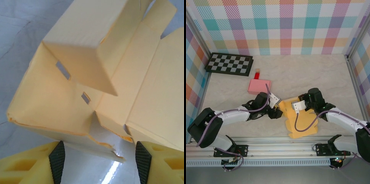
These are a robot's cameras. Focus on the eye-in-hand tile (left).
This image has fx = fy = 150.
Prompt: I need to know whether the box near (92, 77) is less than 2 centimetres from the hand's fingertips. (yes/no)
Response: no

